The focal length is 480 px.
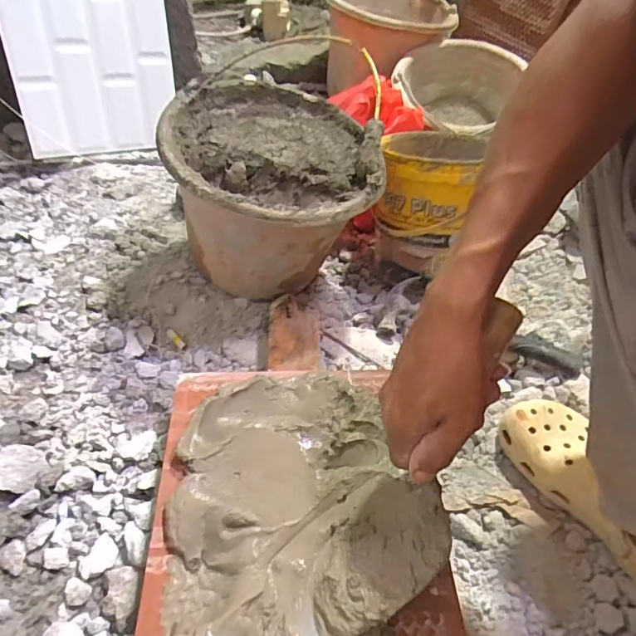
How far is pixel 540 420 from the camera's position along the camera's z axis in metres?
0.546

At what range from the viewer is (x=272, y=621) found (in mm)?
361

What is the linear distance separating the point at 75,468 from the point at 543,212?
0.499 meters

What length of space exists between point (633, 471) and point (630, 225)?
0.232 metres

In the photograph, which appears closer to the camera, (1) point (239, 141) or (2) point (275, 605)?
(2) point (275, 605)

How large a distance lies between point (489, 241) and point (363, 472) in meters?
0.234

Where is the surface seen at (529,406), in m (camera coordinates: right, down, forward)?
(0.242, 0.101, 0.556)

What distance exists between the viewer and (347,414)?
0.469 metres

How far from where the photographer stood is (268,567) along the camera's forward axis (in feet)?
1.274

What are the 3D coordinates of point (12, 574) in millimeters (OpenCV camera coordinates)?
(-283, 238, 449)

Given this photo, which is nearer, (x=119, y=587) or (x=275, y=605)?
(x=275, y=605)

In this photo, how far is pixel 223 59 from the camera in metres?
1.130

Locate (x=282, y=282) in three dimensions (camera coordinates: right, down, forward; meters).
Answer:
(-0.047, -0.047, 0.643)

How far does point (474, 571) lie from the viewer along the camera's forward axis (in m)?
0.481

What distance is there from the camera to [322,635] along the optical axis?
344mm

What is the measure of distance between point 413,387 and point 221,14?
1.374 meters

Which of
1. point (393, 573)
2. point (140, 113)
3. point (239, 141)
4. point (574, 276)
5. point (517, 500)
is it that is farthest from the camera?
point (140, 113)

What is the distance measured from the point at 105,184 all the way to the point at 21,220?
0.471ft

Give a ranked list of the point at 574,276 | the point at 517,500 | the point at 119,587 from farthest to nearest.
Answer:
the point at 574,276 > the point at 517,500 > the point at 119,587

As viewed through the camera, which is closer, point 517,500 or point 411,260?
point 517,500

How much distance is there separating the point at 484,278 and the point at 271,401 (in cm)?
26.0

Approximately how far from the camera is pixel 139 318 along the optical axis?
0.638 meters

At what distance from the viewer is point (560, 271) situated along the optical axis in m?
0.780
